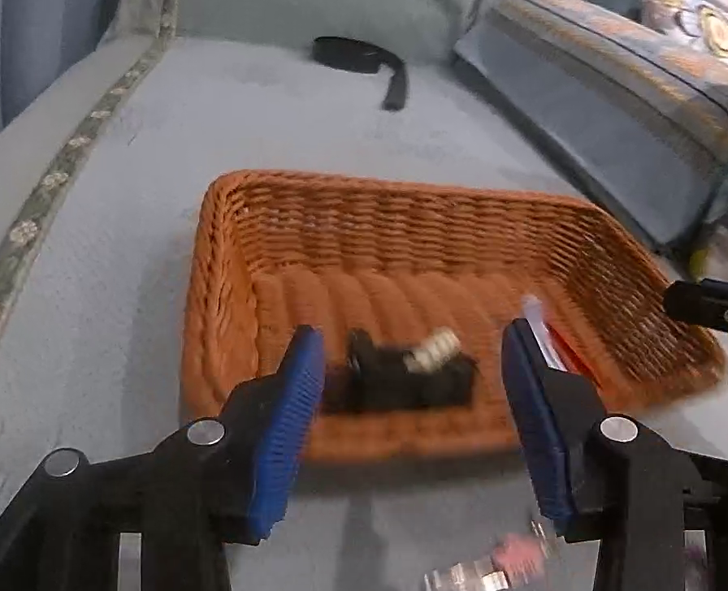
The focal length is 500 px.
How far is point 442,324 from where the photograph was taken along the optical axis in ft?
0.986

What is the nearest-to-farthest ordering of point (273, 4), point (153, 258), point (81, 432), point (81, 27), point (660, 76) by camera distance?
point (81, 432) < point (153, 258) < point (660, 76) < point (81, 27) < point (273, 4)

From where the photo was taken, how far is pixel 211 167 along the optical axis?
0.437m

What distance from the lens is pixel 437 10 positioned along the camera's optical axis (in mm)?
950

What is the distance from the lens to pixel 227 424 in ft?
0.296

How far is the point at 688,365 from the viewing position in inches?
10.17

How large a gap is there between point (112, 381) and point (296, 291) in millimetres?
124

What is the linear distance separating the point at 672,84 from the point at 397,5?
0.639m

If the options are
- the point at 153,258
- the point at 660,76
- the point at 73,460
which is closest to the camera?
the point at 73,460

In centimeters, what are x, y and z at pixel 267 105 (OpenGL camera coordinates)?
(-12.8, 23.9, -59.9)

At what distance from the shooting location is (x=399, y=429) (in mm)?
184

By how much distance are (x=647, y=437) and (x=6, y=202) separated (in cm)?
44.3

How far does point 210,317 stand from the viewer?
0.206 m

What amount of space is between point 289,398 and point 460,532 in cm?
15.9

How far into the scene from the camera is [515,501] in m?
0.230

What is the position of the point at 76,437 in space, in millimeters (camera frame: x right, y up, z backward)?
(-141, -75, -210)

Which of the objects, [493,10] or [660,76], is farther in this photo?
[493,10]

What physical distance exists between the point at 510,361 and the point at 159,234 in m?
0.301

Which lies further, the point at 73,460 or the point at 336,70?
the point at 336,70

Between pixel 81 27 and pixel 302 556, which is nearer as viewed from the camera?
pixel 302 556

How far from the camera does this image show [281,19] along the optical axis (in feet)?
2.936

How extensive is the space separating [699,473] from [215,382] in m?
0.158

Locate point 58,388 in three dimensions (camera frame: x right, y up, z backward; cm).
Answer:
(-16.2, -5.5, -22.7)
